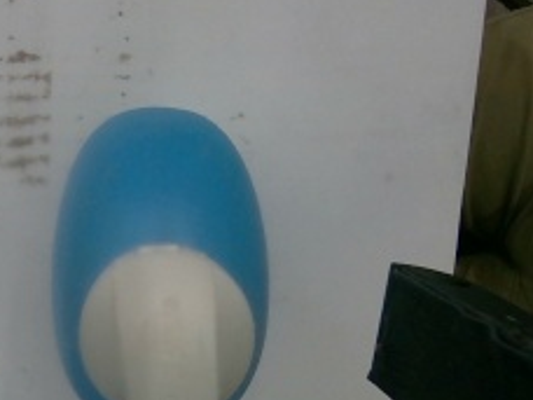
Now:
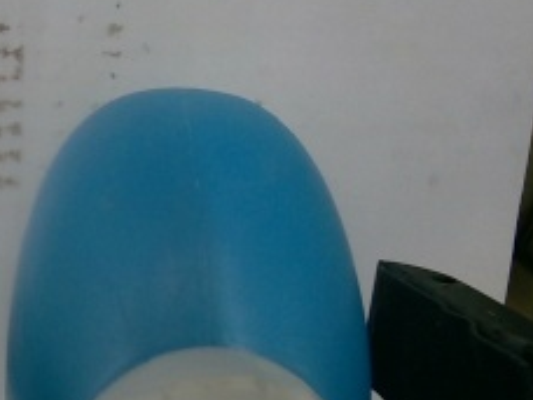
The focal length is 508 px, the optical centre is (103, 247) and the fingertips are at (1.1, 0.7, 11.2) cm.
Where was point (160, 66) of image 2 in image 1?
[161, 87]
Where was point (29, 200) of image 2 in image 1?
[57, 194]
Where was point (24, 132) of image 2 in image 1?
[52, 140]
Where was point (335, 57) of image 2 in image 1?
[302, 77]
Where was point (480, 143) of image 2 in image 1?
[426, 146]
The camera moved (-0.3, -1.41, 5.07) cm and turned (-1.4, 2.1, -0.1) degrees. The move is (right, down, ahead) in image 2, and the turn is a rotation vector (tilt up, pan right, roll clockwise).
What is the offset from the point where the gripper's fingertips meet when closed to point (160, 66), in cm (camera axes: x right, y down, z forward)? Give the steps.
Same point in image 1: (161, 87)
Lens distortion: small
Without the rotation = (161, 87) rotated by (1.4, -2.1, 0.1) degrees = (143, 74)
Shift in x = 143 - 160 = -17 px
Pixels from centre = 143 - 103 = 40 px
Depth = (focal length * move right - pixels from centre * move ahead) / shift = (508 * (-0.3) - 40 * 5.07) / (-17) = (-152.4 - 202.8) / (-17) = -355.2 / (-17) = 20.9 cm
Right of the camera = (x - centre x) * depth / focal length = (160 - 103) * 20.9 / 508 = 2.3 cm
Down from the camera = (y - centre y) * depth / focal length = (66 - 247) * 20.9 / 508 = -7.4 cm
Offset = (right, down, depth) - fingertips = (2.3, -7.4, 20.9) - (1.1, 0.7, 11.2) = (1.2, -8.1, 9.7) cm
Would closing now pinch that exact spot? no
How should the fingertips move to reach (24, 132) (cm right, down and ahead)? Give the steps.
Same point in image 1: (52, 140)
Lens distortion: small
Without the rotation = (52, 140) rotated by (1.4, -2.1, 0.1) degrees = (33, 126)
Shift in x = 33 - 24 = 9 px, too small to triangulate
Estimated depth ≈ 22.2 cm
Right of the camera = (x - centre x) * depth / focal length = (24 - 103) * 22.2 / 508 = -3.5 cm
Down from the camera = (y - centre y) * depth / focal length = (132 - 247) * 22.2 / 508 = -5.0 cm
Offset = (right, down, depth) - fingertips = (-3.5, -5.0, 22.2) - (1.1, 0.7, 11.2) = (-4.6, -5.7, 11.0) cm
Would closing now pinch that exact spot? no
